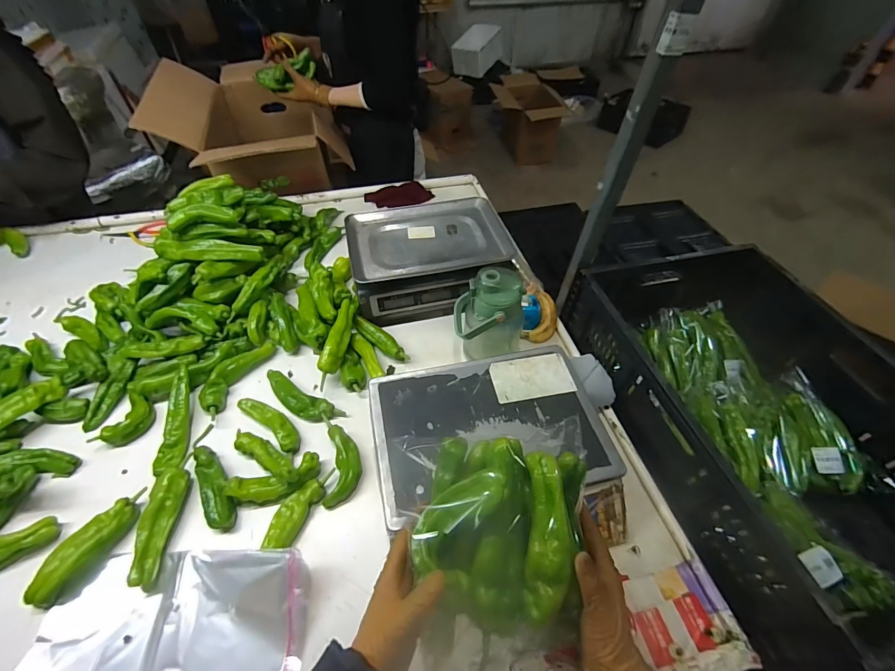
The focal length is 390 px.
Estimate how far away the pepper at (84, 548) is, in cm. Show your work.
Opposite edges: (27, 605), (145, 487)
Real span ≈ 23.4 cm
Apparent span = sqrt((145 - 27)^2 + (605 - 487)^2) = 167 px
Distance = focal length * real span / apparent span = 390 * 23.4 / 167 = 54.6 cm
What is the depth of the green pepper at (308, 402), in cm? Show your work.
Opposite edges: (269, 370), (344, 416)
Real span ≈ 15.9 cm
Apparent span = sqrt((344 - 269)^2 + (416 - 370)^2) = 88 px
Distance = focal length * real span / apparent span = 390 * 15.9 / 88 = 70.5 cm
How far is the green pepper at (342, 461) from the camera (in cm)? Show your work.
Opposite edges: (337, 424), (331, 510)
Real span ≈ 14.1 cm
Apparent span = sqrt((337 - 331)^2 + (510 - 424)^2) = 86 px
Distance = focal length * real span / apparent span = 390 * 14.1 / 86 = 63.9 cm
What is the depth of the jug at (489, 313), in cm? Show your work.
Opposite edges: (489, 267), (489, 357)
Real span ≈ 16.7 cm
Apparent span = 357 - 267 = 90 px
Distance = focal length * real span / apparent span = 390 * 16.7 / 90 = 72.4 cm
